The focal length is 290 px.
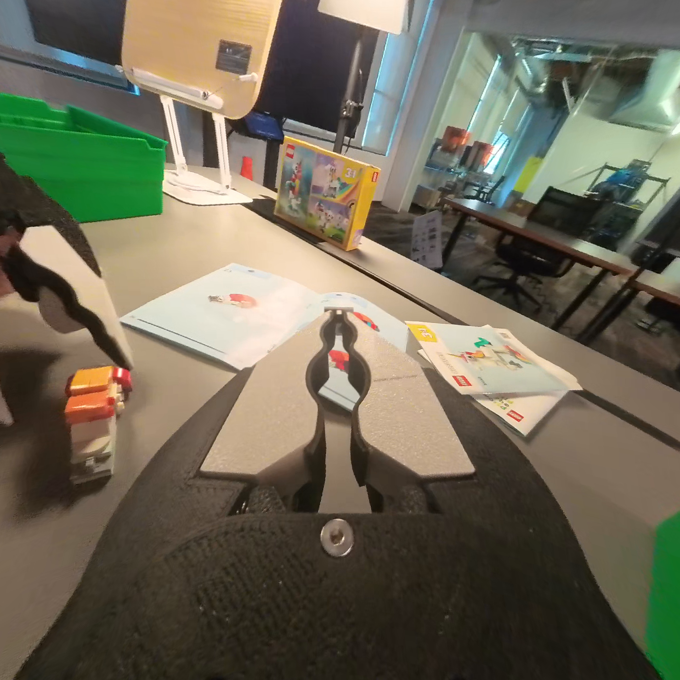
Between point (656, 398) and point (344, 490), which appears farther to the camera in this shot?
point (656, 398)

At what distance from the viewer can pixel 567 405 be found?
31.0cm

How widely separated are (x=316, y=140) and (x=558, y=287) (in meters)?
3.61

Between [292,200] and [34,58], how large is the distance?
2.69 meters

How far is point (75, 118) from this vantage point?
452mm

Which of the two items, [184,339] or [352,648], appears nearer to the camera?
[352,648]

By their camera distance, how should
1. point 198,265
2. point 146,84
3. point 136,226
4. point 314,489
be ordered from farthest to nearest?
point 146,84, point 136,226, point 198,265, point 314,489

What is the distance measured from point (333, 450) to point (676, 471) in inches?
13.04

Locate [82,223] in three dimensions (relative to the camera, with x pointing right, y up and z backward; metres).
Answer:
(-0.334, 0.151, -0.370)

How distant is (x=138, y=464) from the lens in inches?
6.36

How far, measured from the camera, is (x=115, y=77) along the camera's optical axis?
211.6 centimetres

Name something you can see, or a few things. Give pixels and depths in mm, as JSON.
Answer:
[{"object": "yellow box", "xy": [323, 191], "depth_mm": 516}, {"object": "open instruction booklet", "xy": [220, 312], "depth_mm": 287}]

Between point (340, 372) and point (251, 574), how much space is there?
204 millimetres

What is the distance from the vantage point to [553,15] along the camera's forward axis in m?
3.31

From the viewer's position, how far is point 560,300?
322.6 cm

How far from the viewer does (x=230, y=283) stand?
0.34 metres

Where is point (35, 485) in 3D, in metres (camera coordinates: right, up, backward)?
(-0.152, -0.073, -0.142)

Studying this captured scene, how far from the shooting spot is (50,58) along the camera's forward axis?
6.095ft
